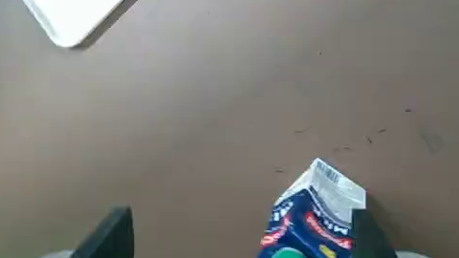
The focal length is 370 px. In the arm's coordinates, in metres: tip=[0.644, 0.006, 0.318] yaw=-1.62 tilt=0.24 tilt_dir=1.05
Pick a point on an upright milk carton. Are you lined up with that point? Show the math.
Upright milk carton: pixel (308, 245)
Where the gripper would land: (312, 124)
Offset right in the image ≈ 0.014 m
Offset up in the image ≈ -0.066 m
Image right, in the arm's axes = (cos(yaw), sin(yaw)) = (cos(-1.62), sin(-1.62)) = (-0.049, -0.999)
Image up, in the arm's axes = (-sin(yaw), cos(yaw)) = (0.999, -0.049)
Move = offset right × image right + offset up × image up = 0.014 × (-0.049, -0.999) + (-0.066) × (0.999, -0.049) = (-0.067, -0.011) m
Goal = tip + move = (0.644, 0.006) + (-0.067, -0.011) = (0.577, -0.005) m
Distance to move = √((-0.067)² + (-0.011)²) = 0.068 m
Lined up (within 0.02 m)? 0.068 ≥ 0.02, so no
